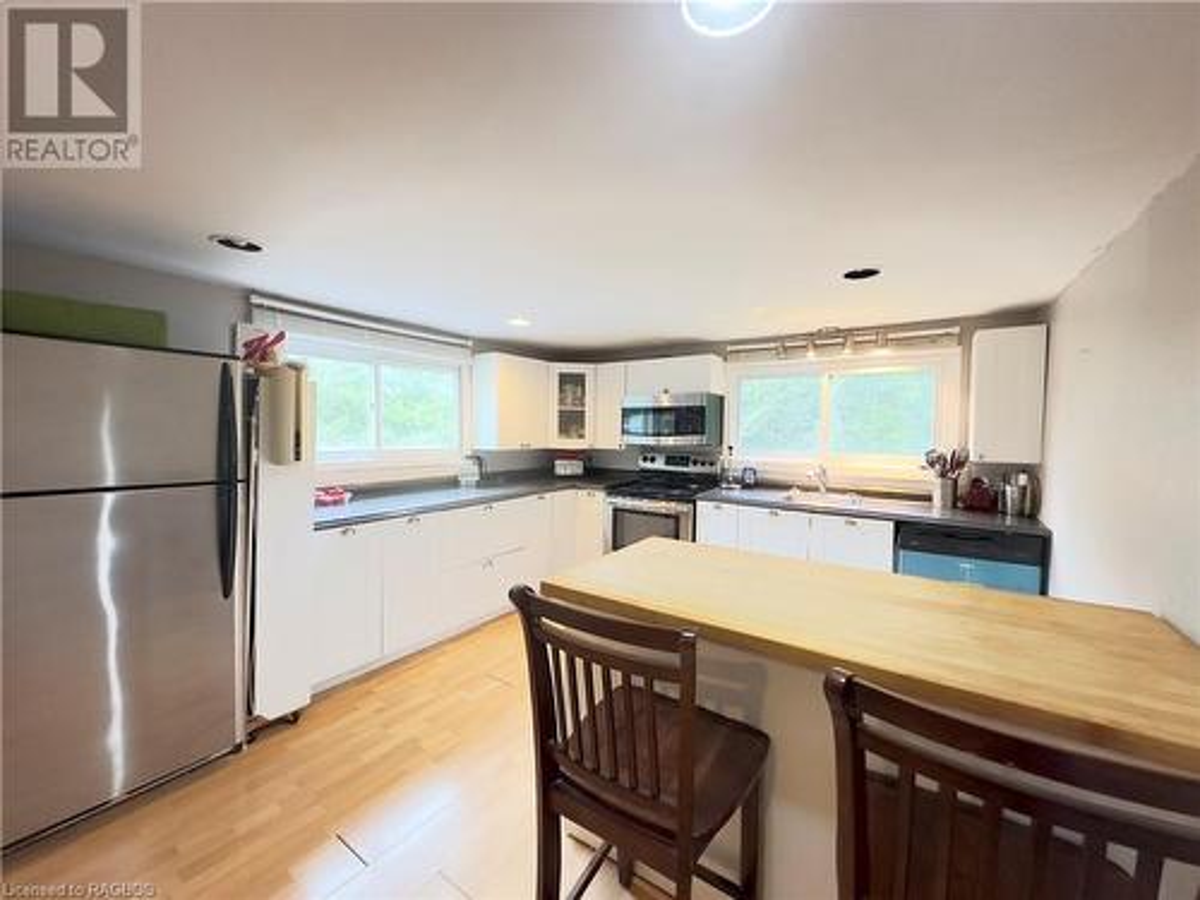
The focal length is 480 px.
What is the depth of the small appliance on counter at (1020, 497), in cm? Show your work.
Endpoints: (1023, 470), (1023, 518)
True size ~ 28.7 cm
Apparent size = 518 - 470 = 48 px
Depth = focal length * true size / apparent size = 480 * 28.7 / 48 = 287.0 cm
